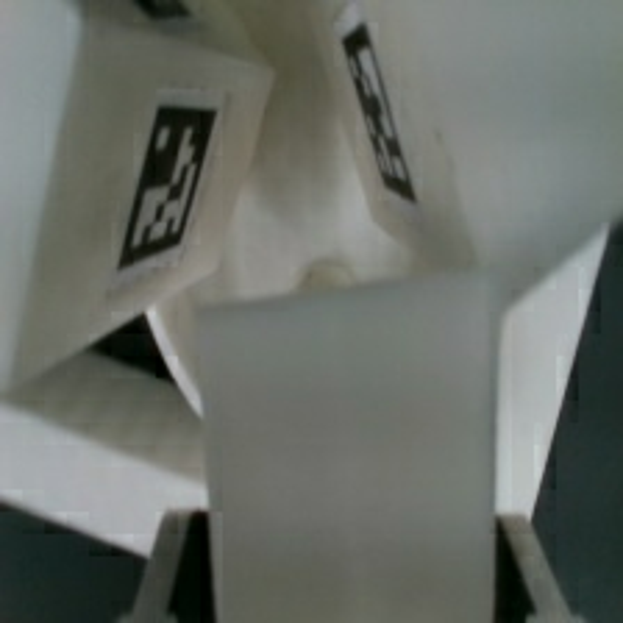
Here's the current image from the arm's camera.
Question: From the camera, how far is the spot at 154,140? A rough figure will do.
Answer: 8 centimetres

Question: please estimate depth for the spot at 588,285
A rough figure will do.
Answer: 12 centimetres

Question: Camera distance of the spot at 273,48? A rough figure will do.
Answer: 13 centimetres

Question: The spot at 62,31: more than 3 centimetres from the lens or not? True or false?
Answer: True

